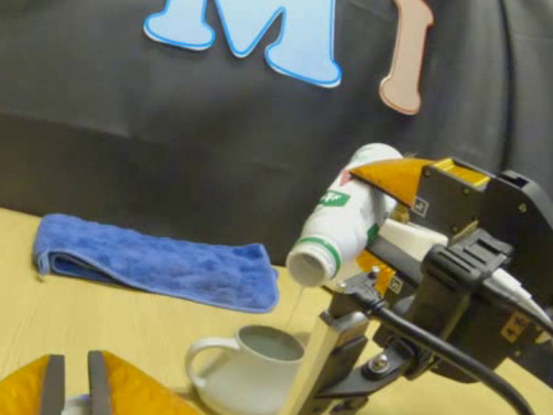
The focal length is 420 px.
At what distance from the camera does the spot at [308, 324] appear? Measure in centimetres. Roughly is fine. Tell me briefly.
The range from the camera to the spot at [308, 324] is 58 cm.
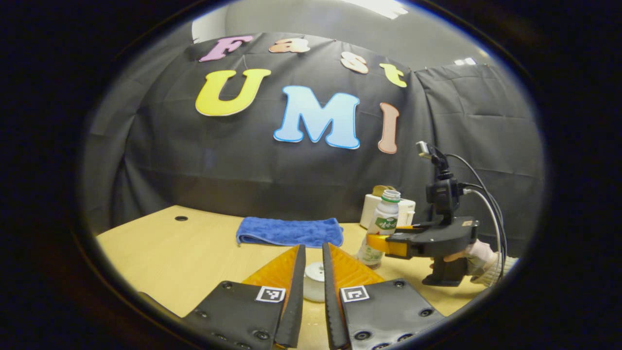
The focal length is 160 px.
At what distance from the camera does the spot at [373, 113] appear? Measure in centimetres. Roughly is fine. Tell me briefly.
The range from the camera to the spot at [373, 113] is 77 cm.
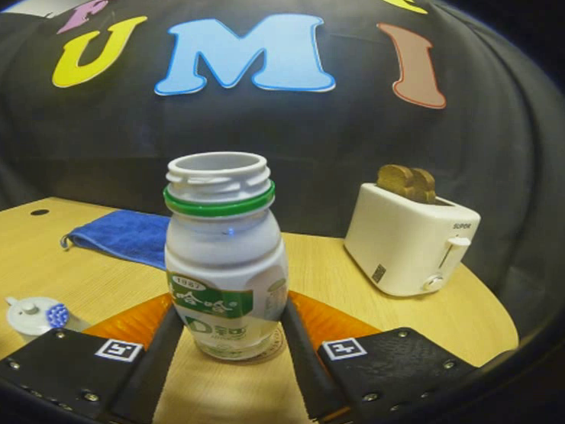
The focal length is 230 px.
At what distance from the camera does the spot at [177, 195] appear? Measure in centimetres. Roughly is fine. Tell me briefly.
The range from the camera to the spot at [177, 195] is 8 cm.
